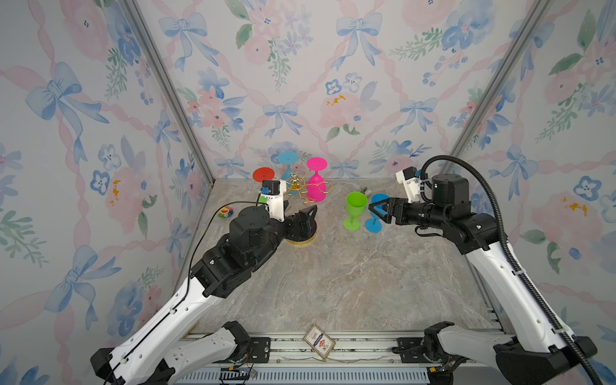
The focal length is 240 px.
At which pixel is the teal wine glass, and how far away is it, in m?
(287, 158), 0.881 m
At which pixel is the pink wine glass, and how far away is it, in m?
(316, 184), 0.809 m
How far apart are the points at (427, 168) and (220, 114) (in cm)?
82.9
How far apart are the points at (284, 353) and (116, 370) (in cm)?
49.4
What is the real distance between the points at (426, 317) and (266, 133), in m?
0.95
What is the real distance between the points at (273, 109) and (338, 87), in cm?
27.2
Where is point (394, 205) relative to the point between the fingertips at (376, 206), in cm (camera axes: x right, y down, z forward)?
1.9, -0.5, -9.5
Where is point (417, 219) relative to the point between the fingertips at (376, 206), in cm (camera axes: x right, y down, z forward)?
7.0, 3.0, -10.6
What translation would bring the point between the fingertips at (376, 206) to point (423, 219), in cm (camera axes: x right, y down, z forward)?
7.9, 2.9, -11.7
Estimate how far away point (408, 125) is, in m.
1.04
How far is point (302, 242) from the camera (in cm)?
100.7
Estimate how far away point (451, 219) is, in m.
0.50
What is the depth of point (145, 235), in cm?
77.9
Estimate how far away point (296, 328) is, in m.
0.80
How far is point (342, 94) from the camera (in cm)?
93.8
